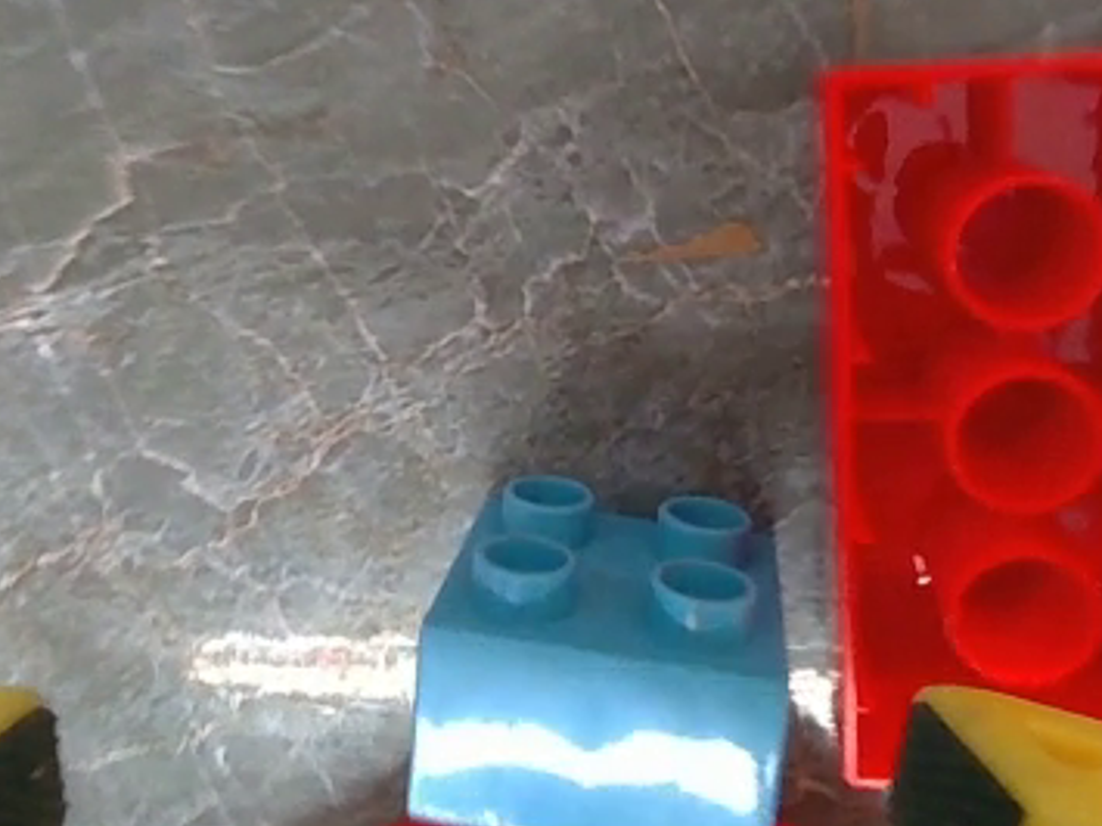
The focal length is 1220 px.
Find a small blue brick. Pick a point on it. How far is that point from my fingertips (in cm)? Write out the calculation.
Where the fingertips would meet: pixel (476, 741), depth ≈ 9.3 cm
Small blue brick: pixel (600, 684), depth ≈ 10.3 cm
Forward = object depth - fingertip depth = 10.3 - 9.3 = 1.0 cm
Right of the fingertips ≈ 1.1 cm
Down from the fingertips ≈ -0.1 cm
Straight-line distance = √(forward² + right² + down²) = √(1.0² + 1.1² + (-0.1)²) = 1.5 cm
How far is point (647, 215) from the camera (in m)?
0.125
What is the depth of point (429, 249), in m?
0.131
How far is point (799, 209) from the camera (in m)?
0.122
